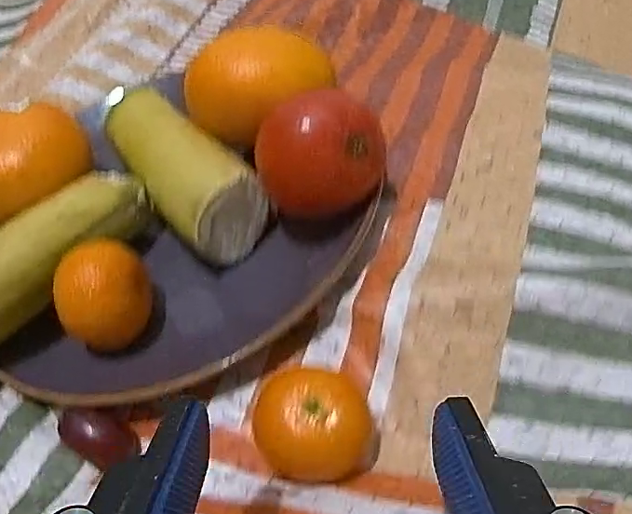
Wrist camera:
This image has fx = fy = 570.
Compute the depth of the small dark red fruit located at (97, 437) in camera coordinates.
~16.6 centimeters.
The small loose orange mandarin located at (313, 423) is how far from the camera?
~15.2 centimeters.
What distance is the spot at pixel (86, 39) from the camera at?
~36.9 centimeters.
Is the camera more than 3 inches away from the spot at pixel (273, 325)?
Yes.
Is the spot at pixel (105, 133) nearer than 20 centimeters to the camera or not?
No.
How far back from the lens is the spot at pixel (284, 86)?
~21.6 centimeters.
